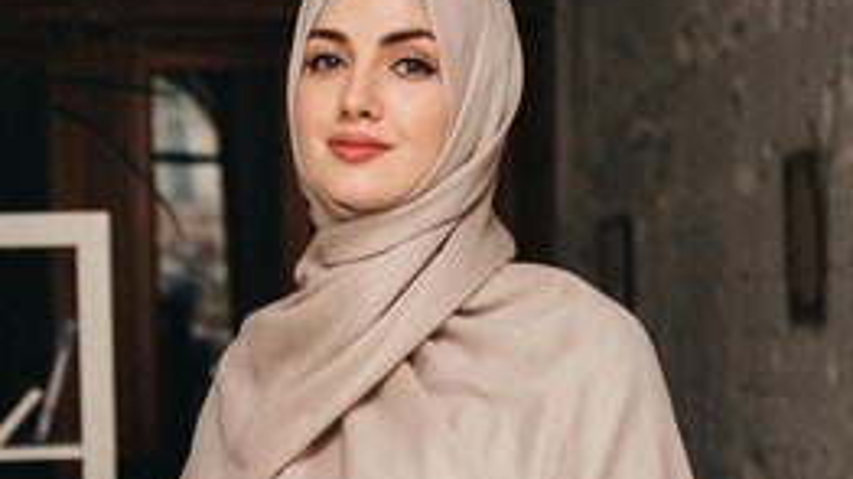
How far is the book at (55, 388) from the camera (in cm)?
460.2
